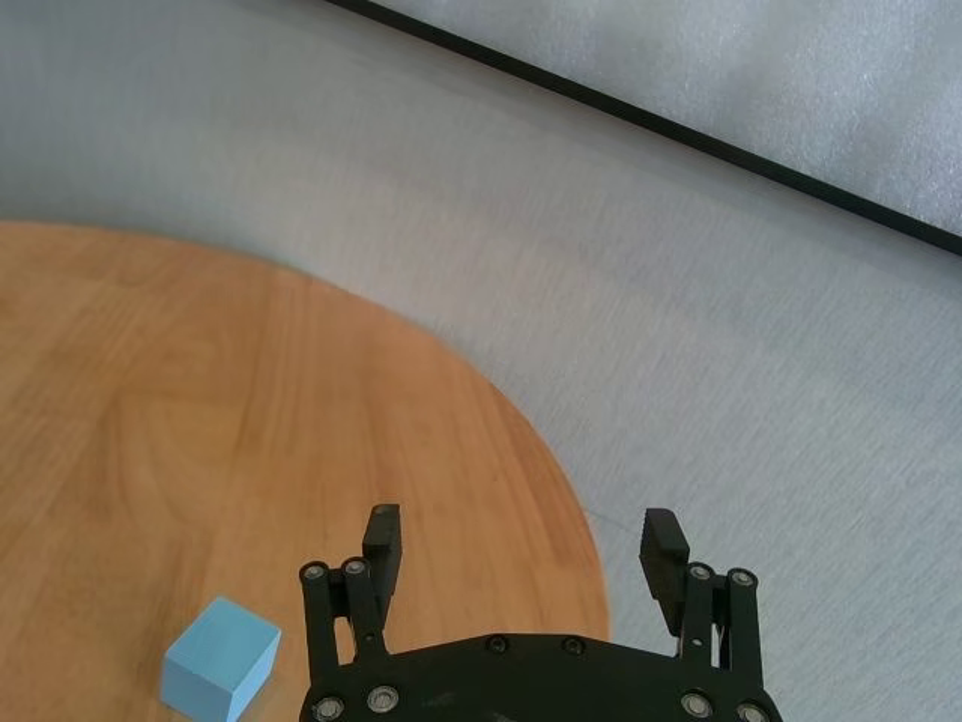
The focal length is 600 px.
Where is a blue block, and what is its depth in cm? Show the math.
Location: (218, 662)
Edges: (179, 640), (259, 688)
Span in pixels = √((259 - 179)² + (688 - 640)²) = 93 px
Actual span ≈ 3.6 cm
Depth = focal length × actual span / span in pixels = 600 × 3.6 / 93 = 23.2 cm
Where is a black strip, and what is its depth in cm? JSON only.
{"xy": [406, 23], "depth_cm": 45.3}
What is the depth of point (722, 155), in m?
0.431
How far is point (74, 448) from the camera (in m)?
0.316
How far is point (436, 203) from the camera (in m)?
0.533
